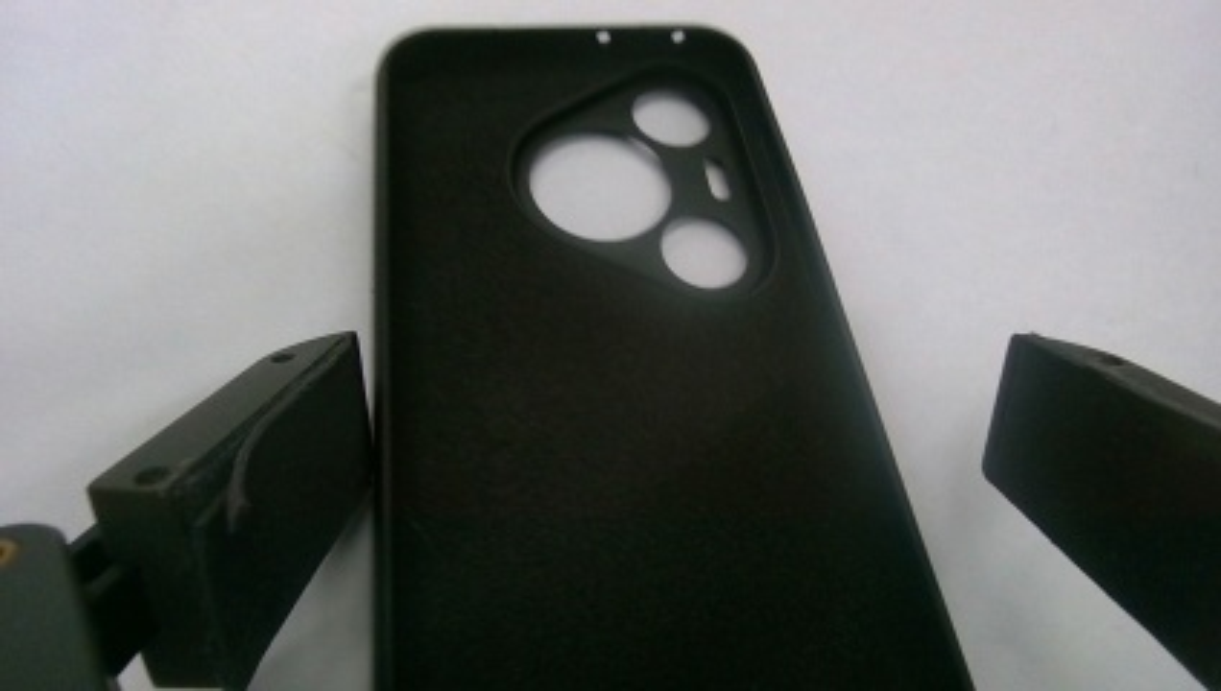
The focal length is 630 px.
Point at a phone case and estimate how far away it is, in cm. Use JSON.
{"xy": [646, 525], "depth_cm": 9.9}
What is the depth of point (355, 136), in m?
0.13
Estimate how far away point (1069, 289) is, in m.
0.13
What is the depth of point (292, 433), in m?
0.07
